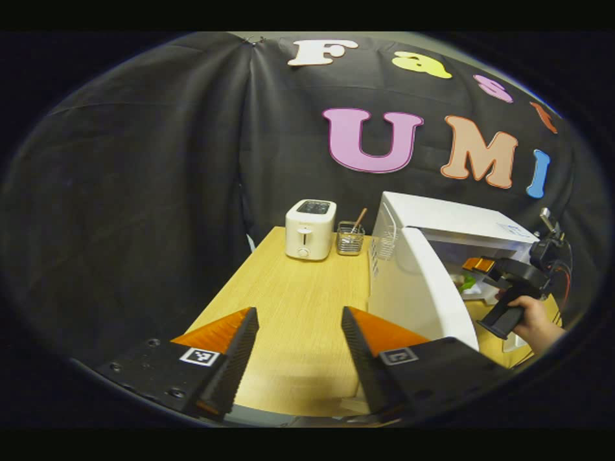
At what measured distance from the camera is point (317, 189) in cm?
72.2

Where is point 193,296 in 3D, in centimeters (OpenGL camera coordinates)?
(-39.0, -25.6, -59.9)

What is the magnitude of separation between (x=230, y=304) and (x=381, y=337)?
1.278 ft

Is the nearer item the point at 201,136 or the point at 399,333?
the point at 399,333

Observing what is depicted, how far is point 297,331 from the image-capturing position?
351 mm

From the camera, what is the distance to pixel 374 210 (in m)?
0.697

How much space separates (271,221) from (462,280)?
0.688 meters

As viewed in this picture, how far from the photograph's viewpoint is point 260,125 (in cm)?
65.8

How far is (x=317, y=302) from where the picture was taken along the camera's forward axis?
43.4cm

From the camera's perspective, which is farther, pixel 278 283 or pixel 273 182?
pixel 273 182

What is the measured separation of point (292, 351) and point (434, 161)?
0.716m

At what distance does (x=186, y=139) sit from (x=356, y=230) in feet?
2.061

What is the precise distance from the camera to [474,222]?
0.352 metres

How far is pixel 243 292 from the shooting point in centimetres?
44.8

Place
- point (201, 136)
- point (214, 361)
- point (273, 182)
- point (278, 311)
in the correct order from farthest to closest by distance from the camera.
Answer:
point (273, 182) > point (201, 136) > point (278, 311) > point (214, 361)

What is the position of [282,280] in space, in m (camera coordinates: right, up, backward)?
(-0.062, -0.142, -0.504)

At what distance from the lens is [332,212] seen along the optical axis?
23.16 inches

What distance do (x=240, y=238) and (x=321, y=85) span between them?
29.45 inches

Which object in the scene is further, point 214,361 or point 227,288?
point 227,288

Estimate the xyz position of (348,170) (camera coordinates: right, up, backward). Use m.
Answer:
(0.142, 0.231, -0.667)

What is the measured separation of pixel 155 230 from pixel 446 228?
25.72 inches

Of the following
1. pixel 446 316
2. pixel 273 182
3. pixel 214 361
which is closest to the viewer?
pixel 214 361

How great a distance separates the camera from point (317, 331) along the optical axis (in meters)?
0.353
